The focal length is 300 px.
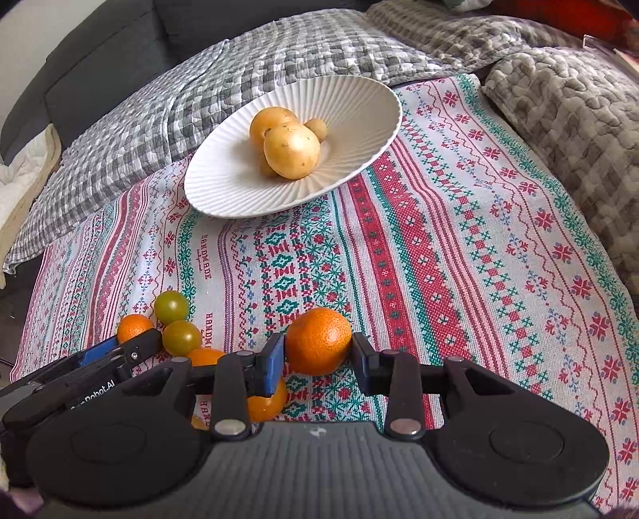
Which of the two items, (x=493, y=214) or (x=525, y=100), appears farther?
(x=525, y=100)

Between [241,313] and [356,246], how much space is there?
3.75 inches

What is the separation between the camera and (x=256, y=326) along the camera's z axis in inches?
7.88

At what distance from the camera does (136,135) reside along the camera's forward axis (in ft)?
1.144

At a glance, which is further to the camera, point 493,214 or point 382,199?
point 382,199

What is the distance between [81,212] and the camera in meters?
0.391

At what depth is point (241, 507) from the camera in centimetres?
3.5

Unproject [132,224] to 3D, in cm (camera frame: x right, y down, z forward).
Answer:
(-23.2, -5.8, 32.0)

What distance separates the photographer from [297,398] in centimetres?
16.3

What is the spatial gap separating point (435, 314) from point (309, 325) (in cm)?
7.8

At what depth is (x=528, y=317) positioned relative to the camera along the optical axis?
13.7 centimetres

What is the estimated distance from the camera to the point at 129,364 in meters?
0.154

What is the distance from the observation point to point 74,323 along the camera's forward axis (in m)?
0.272

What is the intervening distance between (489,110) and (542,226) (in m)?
0.153

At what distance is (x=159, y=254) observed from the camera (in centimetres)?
26.8

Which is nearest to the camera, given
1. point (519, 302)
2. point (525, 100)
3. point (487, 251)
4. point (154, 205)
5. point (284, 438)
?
point (284, 438)

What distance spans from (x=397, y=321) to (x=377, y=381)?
0.250ft

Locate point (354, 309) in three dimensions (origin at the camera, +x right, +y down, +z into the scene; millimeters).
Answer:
(23, 24, 182)

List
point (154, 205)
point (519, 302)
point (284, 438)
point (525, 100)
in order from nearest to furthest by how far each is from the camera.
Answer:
point (284, 438), point (519, 302), point (525, 100), point (154, 205)

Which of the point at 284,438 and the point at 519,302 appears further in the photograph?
the point at 519,302

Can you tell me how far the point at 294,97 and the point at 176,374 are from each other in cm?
31.4

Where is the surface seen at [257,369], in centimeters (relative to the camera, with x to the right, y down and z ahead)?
(-2.1, 3.5, 10.0)

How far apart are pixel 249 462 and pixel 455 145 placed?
0.265m
